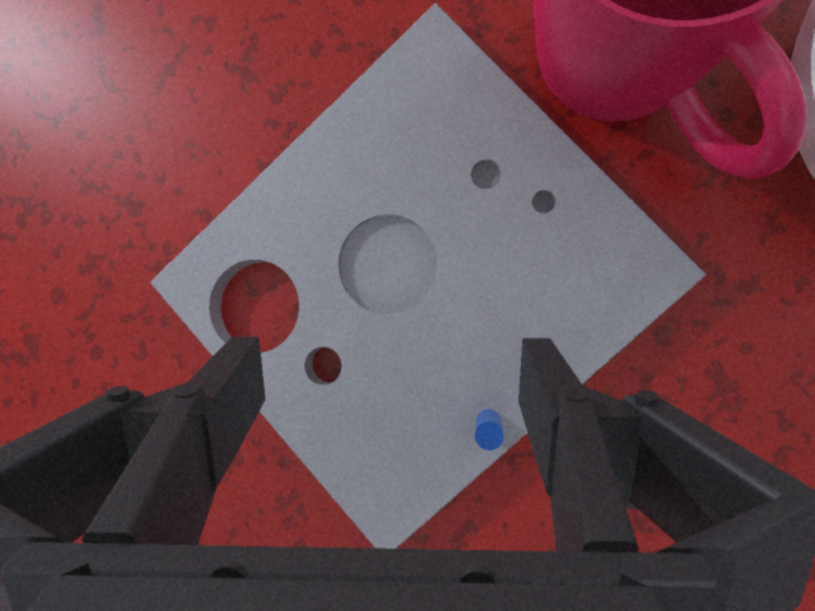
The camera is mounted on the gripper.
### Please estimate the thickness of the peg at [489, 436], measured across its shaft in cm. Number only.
0.9

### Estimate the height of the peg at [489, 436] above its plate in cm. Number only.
2.7

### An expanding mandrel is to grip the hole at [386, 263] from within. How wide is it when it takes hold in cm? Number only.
3.9

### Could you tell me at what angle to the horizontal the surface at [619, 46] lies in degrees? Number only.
89

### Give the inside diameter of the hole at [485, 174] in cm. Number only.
1.1

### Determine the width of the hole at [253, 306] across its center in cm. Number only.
3.8

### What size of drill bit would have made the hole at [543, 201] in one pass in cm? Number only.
0.9

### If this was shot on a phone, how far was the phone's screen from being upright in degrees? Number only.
82

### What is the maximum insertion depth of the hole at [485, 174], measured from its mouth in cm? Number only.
0.5

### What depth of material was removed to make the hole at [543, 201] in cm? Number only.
0.6

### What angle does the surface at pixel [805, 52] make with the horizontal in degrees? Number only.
88

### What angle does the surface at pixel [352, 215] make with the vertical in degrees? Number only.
90

